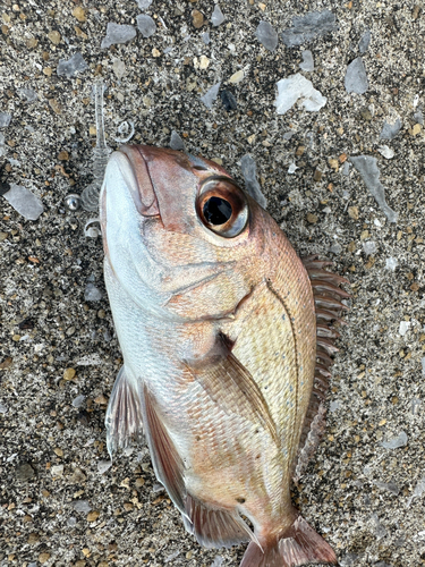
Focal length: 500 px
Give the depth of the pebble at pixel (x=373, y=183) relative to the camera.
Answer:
I'd say 175 mm.
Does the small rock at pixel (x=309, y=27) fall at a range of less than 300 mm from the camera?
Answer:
Yes
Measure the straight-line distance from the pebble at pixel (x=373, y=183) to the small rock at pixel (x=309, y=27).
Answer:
Close to 56 mm.
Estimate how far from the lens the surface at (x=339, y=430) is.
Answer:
180 mm.
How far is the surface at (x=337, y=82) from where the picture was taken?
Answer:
I'd say 169 mm.
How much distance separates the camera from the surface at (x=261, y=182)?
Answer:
It's roughly 166 mm from the lens.
